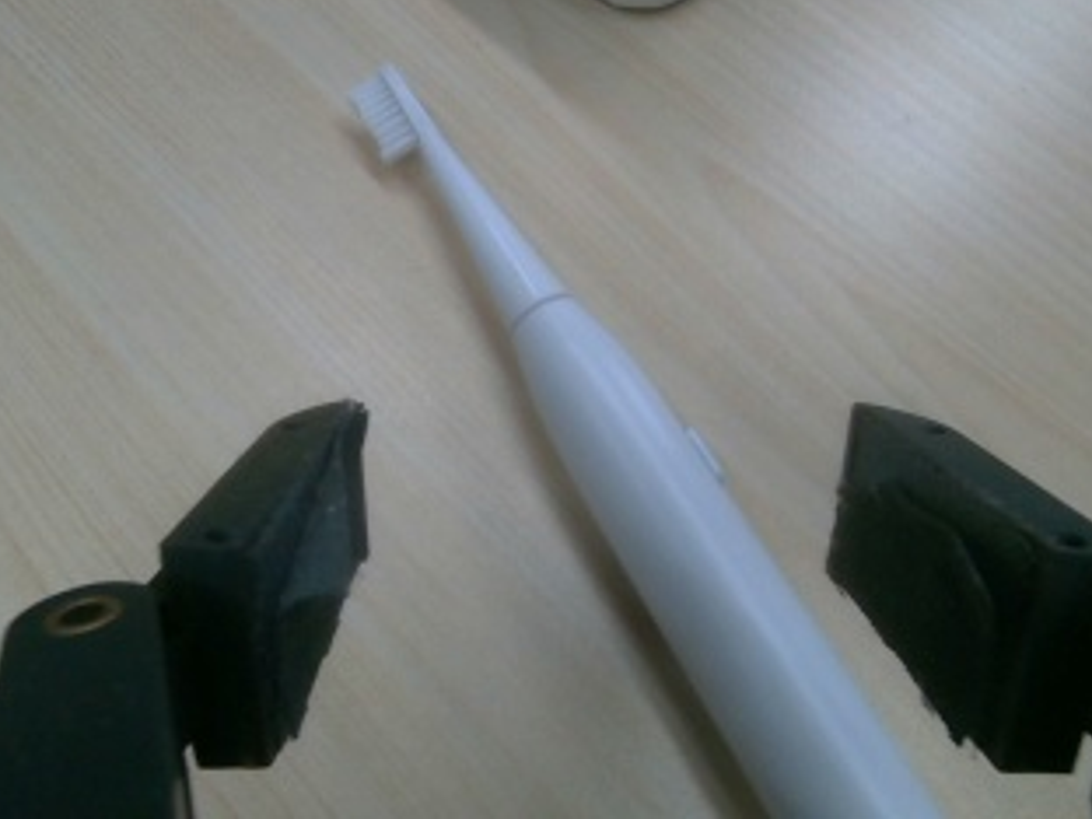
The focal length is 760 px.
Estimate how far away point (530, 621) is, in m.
0.153
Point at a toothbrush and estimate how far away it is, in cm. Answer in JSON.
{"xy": [824, 761], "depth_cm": 12.5}
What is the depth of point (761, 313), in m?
0.191
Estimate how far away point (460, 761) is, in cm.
14.1
